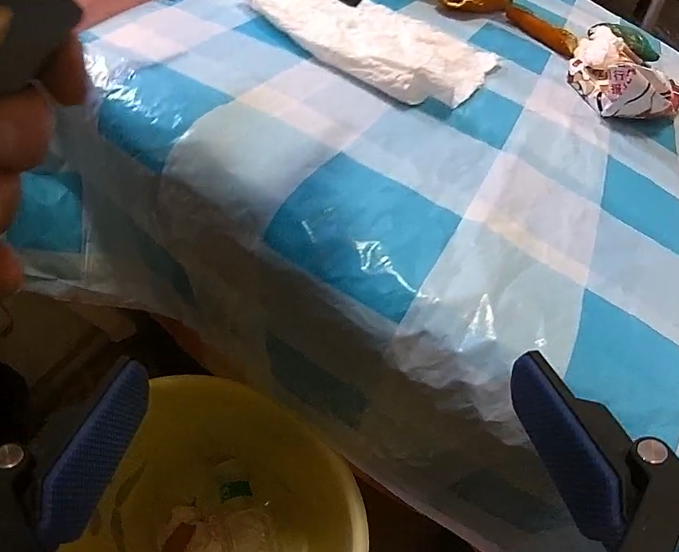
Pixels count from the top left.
For my depth test, please say which of the spot at pixel (369,39) and the spot at pixel (518,473) is the farther object. Use a full sentence.
Answer: For the spot at pixel (369,39) versus the spot at pixel (518,473), the deeper object is the spot at pixel (369,39).
Is it the spot at pixel (306,482) or the spot at pixel (339,99) that's closer to the camera? Use a full sentence.
Answer: Looking at the spot at pixel (306,482) and the spot at pixel (339,99), the camera sits closer to the spot at pixel (339,99).
What is the depth value of the spot at pixel (357,341)? Use a full sentence.
Answer: From the viewpoint of this photo, the spot at pixel (357,341) is 15.5 cm away.
Find the depth of the spot at pixel (446,167). Use a full sentence.
Answer: The spot at pixel (446,167) has a depth from the camera of 18.5 cm.
The spot at pixel (666,256) is how far from the camera? Use a full sentence.
Answer: The spot at pixel (666,256) is at a depth of 17.4 cm.
Distance of the spot at pixel (339,99) relative to the spot at pixel (369,39)? Use a full sentence.
Answer: The direct distance between the spot at pixel (369,39) and the spot at pixel (339,99) works out to 7.3 cm.
